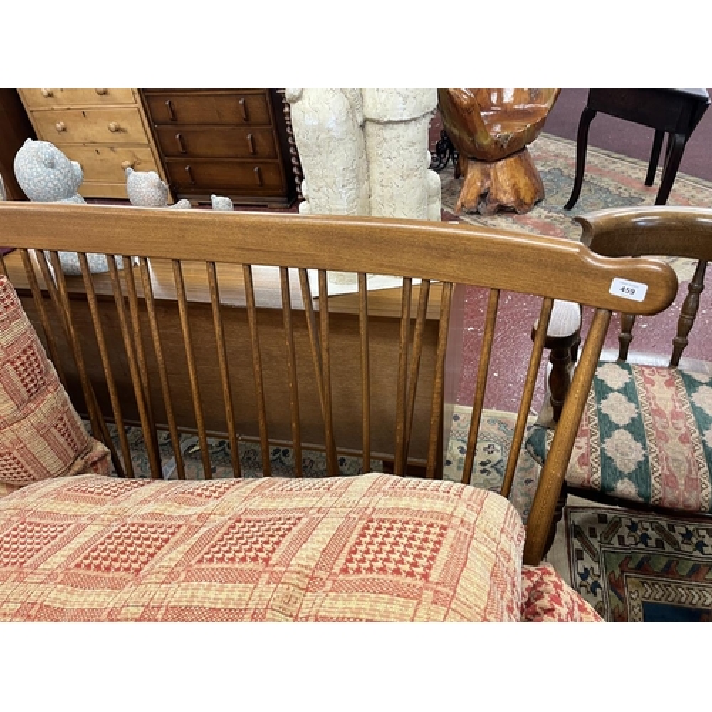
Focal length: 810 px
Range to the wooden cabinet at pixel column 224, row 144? 416.6cm
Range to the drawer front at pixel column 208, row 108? 402.9cm
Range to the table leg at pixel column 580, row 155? 394.3cm
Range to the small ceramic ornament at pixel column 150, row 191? 246.4cm
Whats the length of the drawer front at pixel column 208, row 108 59.6cm
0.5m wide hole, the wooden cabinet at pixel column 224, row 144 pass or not no
